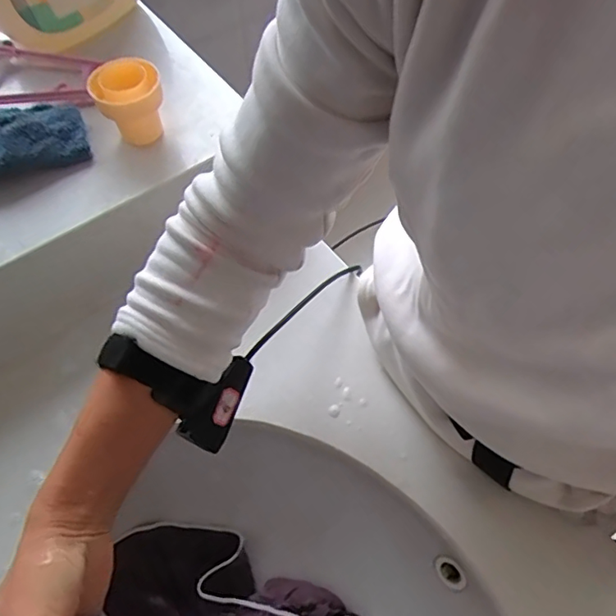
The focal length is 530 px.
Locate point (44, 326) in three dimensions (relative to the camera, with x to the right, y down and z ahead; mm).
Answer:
(-241, 18, 489)

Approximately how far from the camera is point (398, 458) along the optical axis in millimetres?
433

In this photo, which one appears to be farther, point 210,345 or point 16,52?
point 16,52

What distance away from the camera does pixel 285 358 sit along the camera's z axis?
18.70 inches

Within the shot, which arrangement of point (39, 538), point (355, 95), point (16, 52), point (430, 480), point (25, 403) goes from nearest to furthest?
point (355, 95) → point (39, 538) → point (430, 480) → point (25, 403) → point (16, 52)

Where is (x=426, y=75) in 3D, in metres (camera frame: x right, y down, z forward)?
(0.044, -0.086, 0.198)

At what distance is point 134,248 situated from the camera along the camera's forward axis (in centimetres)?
49.6

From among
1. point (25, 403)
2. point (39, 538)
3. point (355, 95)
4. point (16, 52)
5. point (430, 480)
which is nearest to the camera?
point (355, 95)

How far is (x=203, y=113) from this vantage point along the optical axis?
0.513 metres

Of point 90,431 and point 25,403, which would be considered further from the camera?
point 25,403

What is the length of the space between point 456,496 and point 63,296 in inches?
15.02

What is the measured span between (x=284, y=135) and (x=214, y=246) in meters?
0.095

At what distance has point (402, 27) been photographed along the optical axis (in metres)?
0.195

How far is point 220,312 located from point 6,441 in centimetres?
25.7

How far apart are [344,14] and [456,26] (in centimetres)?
5.0

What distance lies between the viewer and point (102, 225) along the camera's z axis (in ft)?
1.489

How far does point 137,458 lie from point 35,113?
32.7 cm

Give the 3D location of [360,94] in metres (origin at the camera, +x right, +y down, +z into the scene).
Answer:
(0.024, -0.099, 0.246)

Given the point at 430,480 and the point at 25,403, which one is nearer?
the point at 430,480

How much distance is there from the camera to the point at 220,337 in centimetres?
34.4

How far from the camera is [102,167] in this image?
0.477m

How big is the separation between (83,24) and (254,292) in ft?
1.304

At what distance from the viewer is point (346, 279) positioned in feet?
1.698
